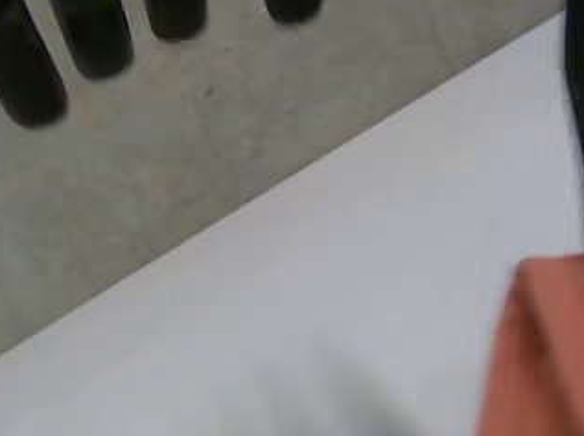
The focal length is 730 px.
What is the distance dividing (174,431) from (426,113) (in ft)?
1.18

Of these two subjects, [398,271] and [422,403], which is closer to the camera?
[422,403]

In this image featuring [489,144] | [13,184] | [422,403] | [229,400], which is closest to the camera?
[422,403]

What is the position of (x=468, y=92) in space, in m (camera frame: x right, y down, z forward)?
(0.147, -0.103, 0.603)

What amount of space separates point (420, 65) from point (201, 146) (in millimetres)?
211

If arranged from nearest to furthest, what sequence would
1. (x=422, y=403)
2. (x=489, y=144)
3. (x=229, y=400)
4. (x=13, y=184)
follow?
(x=422, y=403), (x=229, y=400), (x=489, y=144), (x=13, y=184)

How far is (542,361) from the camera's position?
0.881ft

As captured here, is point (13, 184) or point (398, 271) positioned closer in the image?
point (398, 271)

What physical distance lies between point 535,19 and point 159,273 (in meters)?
0.41

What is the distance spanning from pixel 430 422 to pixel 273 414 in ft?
0.28

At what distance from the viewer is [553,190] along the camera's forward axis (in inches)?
15.25

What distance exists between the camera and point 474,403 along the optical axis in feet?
0.90

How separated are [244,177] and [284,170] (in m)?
0.04

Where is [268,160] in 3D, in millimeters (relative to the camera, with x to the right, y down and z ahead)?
(-21, -50, 645)

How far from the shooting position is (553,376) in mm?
259

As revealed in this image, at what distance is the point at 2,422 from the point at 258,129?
1.023ft

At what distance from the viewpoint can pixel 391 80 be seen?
0.66 metres

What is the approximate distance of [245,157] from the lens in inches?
25.20

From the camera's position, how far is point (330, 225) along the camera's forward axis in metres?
0.50

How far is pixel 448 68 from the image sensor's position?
26.19 inches

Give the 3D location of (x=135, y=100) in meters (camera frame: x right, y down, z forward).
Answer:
(-0.129, -0.097, 0.605)

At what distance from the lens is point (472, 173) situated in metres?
0.46

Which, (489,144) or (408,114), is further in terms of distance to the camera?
(408,114)
